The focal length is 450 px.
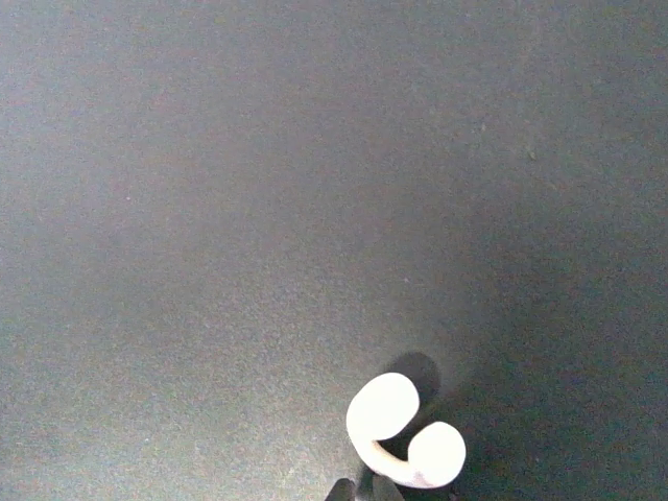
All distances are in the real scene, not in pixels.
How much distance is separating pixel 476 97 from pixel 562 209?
0.114 feet

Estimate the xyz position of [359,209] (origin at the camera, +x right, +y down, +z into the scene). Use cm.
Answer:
(0.7, -1.1, 12.1)

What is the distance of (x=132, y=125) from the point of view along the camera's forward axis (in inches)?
6.37

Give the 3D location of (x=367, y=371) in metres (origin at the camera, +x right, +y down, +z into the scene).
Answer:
(0.009, 0.031, 0.115)

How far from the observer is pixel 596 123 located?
3.90 inches

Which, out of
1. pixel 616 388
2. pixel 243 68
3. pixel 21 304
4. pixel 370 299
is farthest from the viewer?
pixel 21 304

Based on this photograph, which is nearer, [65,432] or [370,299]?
[370,299]

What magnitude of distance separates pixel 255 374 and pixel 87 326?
0.071 metres

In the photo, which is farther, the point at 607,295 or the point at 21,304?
the point at 21,304

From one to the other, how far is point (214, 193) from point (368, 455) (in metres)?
0.088

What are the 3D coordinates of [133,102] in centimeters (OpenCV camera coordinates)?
(-7.1, -5.3, 16.3)

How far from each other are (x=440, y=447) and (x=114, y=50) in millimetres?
174

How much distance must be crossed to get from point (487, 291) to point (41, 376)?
0.159m

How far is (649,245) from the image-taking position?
0.303 feet

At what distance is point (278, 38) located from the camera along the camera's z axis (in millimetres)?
139

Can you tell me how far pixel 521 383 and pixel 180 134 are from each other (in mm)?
127

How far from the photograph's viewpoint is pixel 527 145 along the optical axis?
105mm

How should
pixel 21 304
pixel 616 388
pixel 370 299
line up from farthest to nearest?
pixel 21 304 > pixel 370 299 > pixel 616 388

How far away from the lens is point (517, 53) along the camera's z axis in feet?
0.355

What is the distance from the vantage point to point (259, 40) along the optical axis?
142 mm

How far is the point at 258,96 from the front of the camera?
0.140 metres

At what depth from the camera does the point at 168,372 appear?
14.2 cm

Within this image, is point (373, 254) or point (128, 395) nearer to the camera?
point (373, 254)
